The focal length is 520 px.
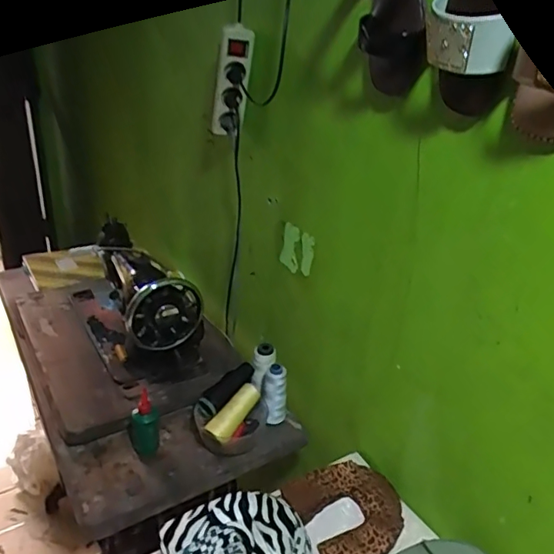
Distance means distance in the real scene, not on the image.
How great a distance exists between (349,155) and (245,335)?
1.720 feet

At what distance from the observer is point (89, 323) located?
1.125m

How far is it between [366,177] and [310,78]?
6.52 inches

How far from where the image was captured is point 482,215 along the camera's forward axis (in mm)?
573

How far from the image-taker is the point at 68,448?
85.4 centimetres

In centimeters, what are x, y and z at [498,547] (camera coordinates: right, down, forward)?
(28.1, 34.2, 65.7)

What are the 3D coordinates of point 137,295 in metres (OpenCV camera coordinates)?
(-0.233, 0.030, 0.869)

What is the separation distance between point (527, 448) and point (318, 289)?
1.395 feet

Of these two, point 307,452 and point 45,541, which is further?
point 45,541

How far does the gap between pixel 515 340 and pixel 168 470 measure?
567 millimetres

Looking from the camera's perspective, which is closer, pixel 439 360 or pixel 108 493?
pixel 439 360

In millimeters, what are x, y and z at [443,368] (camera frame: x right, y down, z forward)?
(218, 120, 682)

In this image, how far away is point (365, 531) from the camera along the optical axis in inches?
28.80

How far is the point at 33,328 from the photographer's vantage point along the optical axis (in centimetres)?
110.5

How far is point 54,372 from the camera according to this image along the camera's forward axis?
0.951 metres

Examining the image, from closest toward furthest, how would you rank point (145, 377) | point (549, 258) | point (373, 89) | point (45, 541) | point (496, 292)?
point (549, 258)
point (496, 292)
point (373, 89)
point (145, 377)
point (45, 541)

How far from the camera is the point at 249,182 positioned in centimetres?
94.8

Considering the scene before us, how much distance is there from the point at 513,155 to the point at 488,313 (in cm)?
17.9

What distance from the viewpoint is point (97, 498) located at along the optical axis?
0.777 meters

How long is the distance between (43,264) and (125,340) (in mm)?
444

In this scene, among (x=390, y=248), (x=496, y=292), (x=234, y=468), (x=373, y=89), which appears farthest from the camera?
(x=234, y=468)

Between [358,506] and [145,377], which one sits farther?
[145,377]

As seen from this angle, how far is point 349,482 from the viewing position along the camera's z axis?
78.5 cm
